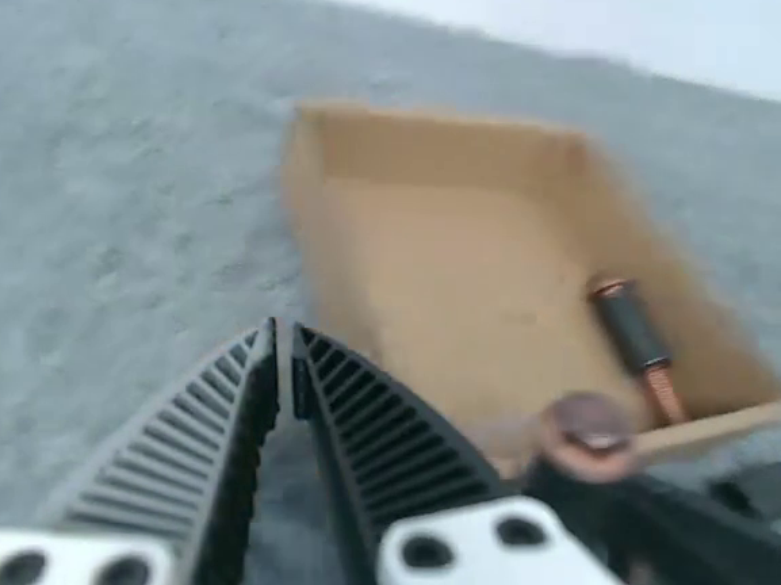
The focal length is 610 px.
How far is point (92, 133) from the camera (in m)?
0.261
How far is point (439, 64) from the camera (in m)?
0.395
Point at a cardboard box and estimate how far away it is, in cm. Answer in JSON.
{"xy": [454, 236], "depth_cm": 28.0}
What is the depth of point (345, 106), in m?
0.243
